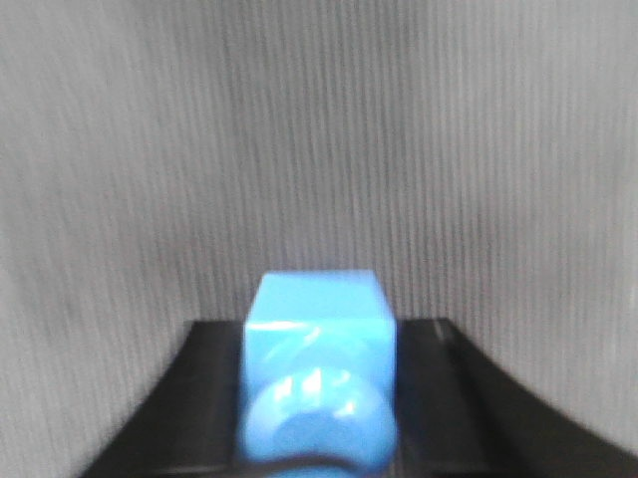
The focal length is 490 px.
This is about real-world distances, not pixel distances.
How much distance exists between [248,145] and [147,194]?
32 mm

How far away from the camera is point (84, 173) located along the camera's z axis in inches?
5.40

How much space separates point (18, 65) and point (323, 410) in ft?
0.39

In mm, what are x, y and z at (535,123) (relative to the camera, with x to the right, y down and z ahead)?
(60, -27, 137)

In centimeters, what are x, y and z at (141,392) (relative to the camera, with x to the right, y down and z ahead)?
(-5.4, 5.1, 15.0)

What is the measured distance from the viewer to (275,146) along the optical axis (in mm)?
137

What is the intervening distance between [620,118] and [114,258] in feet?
0.48

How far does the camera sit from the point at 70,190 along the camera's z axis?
0.14 m

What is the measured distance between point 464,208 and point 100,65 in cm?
10.7

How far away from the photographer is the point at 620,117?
13.7cm

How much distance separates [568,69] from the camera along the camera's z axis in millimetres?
134

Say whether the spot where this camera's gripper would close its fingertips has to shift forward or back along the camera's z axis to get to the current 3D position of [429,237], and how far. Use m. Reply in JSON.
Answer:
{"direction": "forward", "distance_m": 0.022}

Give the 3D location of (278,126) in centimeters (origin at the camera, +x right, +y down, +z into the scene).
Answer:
(-1.1, -2.7, 13.6)

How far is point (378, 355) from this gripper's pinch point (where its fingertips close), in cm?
2.6

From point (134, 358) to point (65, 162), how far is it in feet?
0.20

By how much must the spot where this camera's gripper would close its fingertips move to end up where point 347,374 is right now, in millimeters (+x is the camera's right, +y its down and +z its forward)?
(5, -2, -29)

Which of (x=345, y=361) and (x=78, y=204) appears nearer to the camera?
(x=345, y=361)

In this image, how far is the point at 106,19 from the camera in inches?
5.12

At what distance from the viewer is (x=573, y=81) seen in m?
0.14

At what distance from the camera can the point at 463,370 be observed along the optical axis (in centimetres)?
9.3

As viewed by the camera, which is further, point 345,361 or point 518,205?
point 518,205

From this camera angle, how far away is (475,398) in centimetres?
8.7

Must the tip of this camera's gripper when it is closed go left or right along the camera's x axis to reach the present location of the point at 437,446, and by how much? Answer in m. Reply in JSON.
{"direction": "right", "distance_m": 0.024}

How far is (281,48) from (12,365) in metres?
0.12

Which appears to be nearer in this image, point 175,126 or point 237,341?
point 237,341
